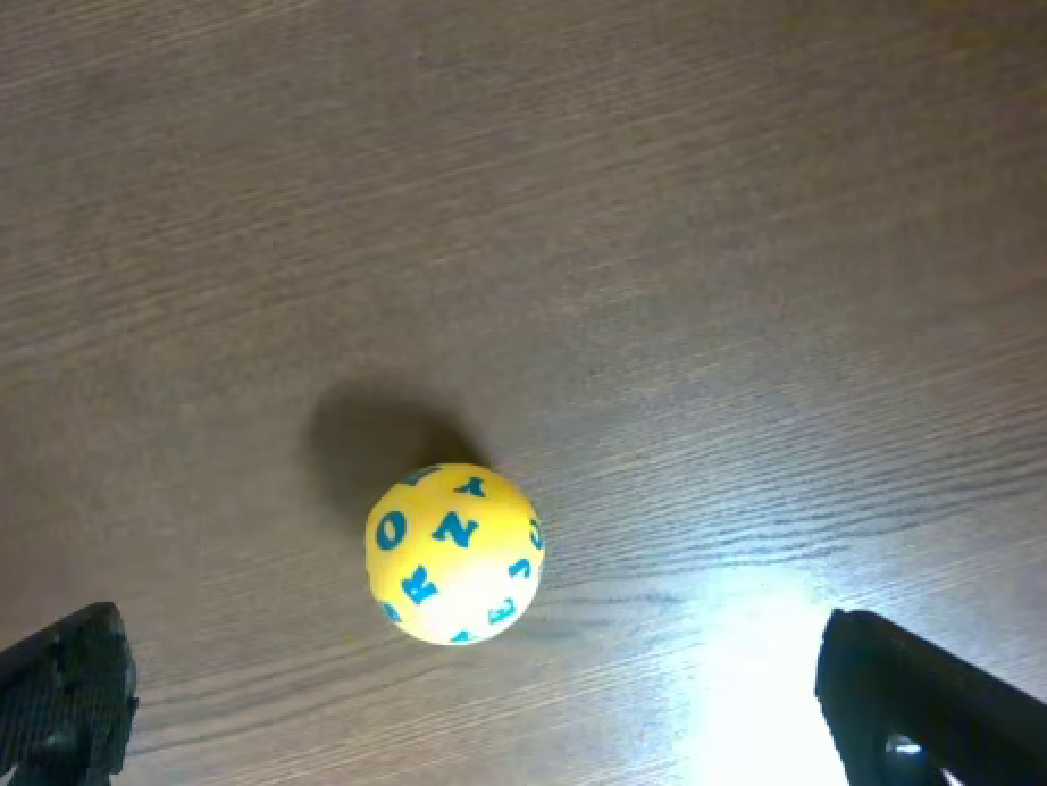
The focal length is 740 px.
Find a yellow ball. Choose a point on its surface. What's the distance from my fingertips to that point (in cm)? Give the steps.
Where the fingertips would meet: at (482, 645), depth ~ 9.5 cm
Yellow ball: at (453, 528), depth ~ 24.8 cm
Forward = object depth - fingertip depth = 24.8 - 9.5 = 15.3 cm
Right of the fingertips ~ -1.0 cm
Down from the fingertips ~ 1.7 cm
Distance = sqrt(forward**2 + right**2 + down**2) = sqrt(15.3**2 + (-1.0)**2 + 1.7**2) = 15.4 cm
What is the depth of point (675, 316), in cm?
30.5
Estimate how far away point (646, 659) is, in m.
0.323
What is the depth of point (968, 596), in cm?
33.0
